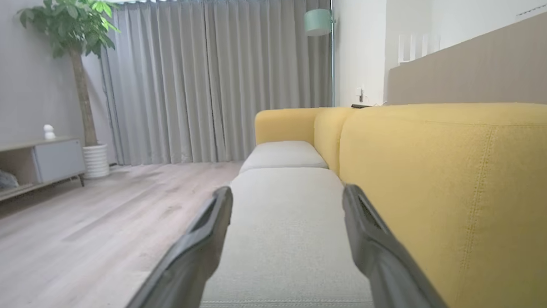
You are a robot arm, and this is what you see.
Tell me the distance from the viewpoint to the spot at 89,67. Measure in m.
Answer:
3.420 m
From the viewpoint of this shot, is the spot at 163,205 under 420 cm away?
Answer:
yes
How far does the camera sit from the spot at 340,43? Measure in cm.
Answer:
292.8 cm
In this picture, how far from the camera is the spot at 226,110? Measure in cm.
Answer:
364.6 cm
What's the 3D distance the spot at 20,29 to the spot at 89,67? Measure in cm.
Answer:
87.3 cm
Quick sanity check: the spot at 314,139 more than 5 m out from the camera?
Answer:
no
